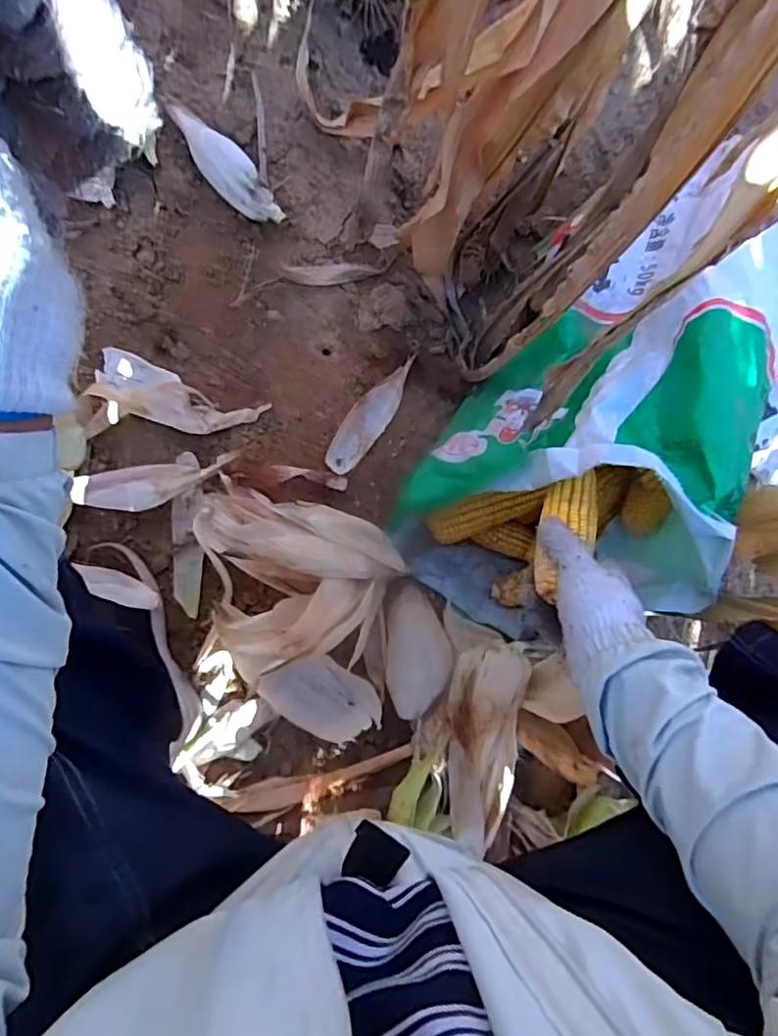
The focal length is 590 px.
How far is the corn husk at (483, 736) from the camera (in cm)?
67.8
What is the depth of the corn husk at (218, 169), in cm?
75.6
